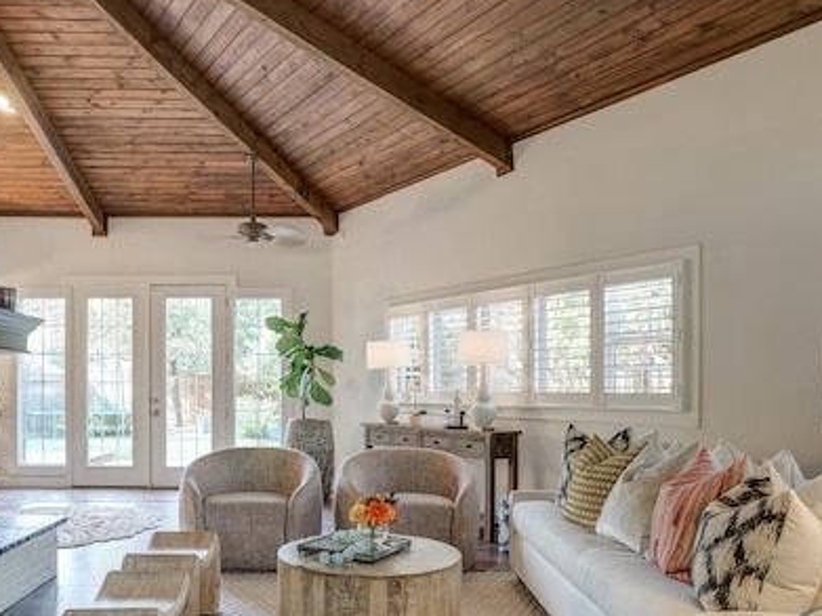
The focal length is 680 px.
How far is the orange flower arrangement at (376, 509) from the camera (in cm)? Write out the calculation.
Edges: (348, 512), (398, 512)
Real span: about 21.3 cm
Span in the image = 398 - 348 = 50 px
Distance from the camera = focal length * real span / span in the image = 680 * 21.3 / 50 = 289.7 cm
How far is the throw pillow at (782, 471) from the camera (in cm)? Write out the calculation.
Edges: (769, 457), (804, 483)
Real span: about 17.8 cm
Span in the image = sqrt((804 - 769)^2 + (483 - 457)^2) = 44 px
Distance from the camera = focal length * real span / span in the image = 680 * 17.8 / 44 = 275.1 cm
